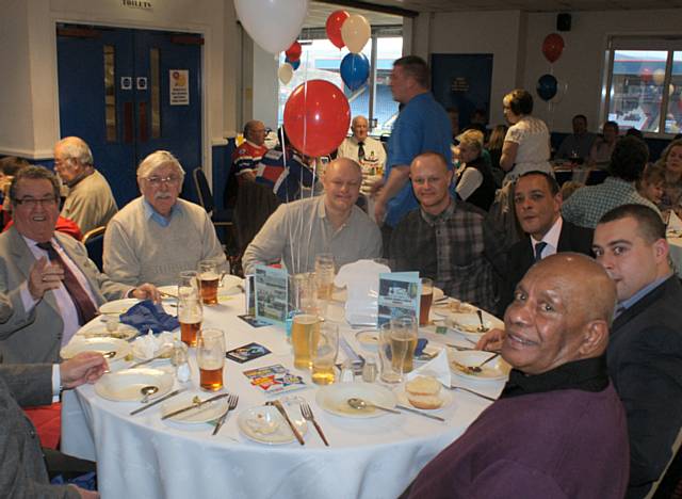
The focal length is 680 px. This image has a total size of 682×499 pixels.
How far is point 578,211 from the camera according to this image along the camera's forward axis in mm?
4414

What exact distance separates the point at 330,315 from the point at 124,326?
2.50ft

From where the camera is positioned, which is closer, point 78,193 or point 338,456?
point 338,456

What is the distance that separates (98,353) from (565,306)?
4.46ft

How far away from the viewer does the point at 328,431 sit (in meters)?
1.76

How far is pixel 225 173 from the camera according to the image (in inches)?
311

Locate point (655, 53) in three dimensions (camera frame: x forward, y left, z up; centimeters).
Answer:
(1102, -512, 318)

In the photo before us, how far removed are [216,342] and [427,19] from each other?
11.5 meters

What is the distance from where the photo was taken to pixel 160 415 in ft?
5.97

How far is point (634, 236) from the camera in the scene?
84.5 inches

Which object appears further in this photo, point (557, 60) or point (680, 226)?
point (557, 60)

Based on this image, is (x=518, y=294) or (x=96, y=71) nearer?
(x=518, y=294)

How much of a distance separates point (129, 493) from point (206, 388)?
0.34 meters

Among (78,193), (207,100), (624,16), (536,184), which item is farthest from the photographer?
(624,16)

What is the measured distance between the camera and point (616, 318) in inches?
82.4

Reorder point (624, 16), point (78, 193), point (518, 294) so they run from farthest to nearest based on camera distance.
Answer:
point (624, 16)
point (78, 193)
point (518, 294)

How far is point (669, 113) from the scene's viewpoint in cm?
1112

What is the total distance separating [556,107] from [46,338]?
1065 cm

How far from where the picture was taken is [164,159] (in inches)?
129

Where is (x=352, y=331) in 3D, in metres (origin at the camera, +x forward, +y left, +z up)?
(2.49, -0.04, -0.30)

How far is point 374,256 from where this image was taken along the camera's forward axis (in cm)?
337

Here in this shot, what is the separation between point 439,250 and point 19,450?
2189 mm

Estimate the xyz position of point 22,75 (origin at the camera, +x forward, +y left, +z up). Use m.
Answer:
(5.66, 2.65, 1.45)
